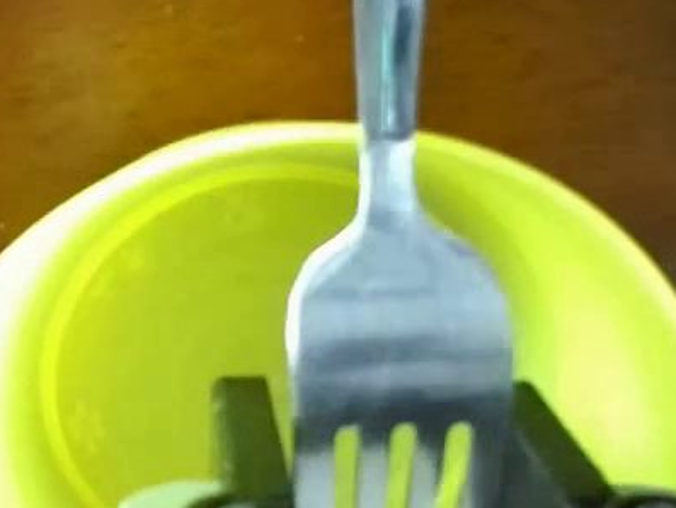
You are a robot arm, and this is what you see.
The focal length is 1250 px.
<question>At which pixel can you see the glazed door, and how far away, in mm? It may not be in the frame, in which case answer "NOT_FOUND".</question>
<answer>NOT_FOUND</answer>
<question>Does the camera see point (281, 500) at a greater distance than the yellow bowl near (154, 334)? It may not be in the frame, in which case answer "NOT_FOUND".</question>
<answer>No</answer>
<question>Point to a silver fork, then give the depth in mm. It may not be in the frame, in which case answer "NOT_FOUND".</question>
<answer>(401, 307), 152 mm</answer>
